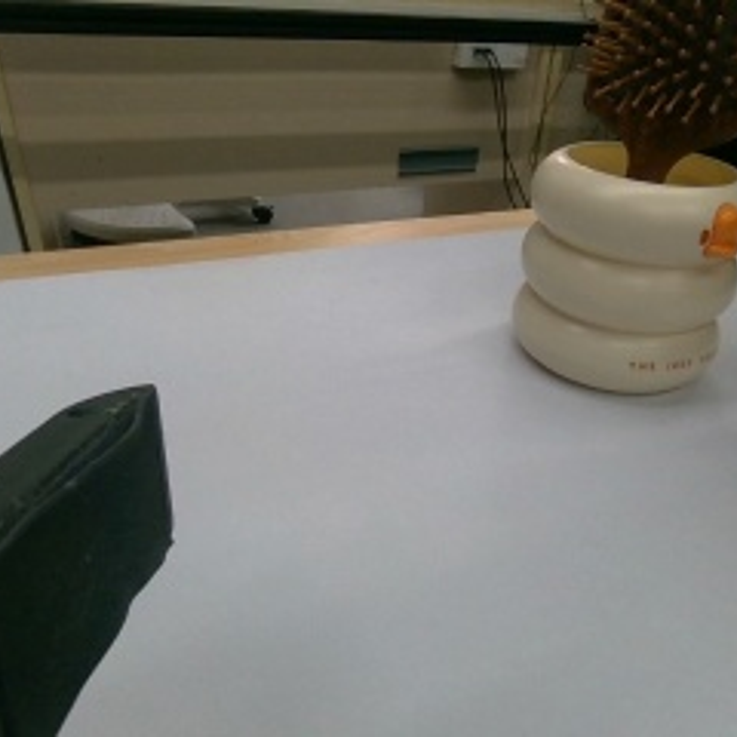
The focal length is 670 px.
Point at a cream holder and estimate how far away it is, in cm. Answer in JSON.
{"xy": [634, 241], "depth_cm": 27.7}
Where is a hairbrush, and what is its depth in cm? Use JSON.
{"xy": [686, 59], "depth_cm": 27.8}
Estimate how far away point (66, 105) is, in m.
1.23
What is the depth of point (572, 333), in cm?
31.1
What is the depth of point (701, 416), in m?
0.31
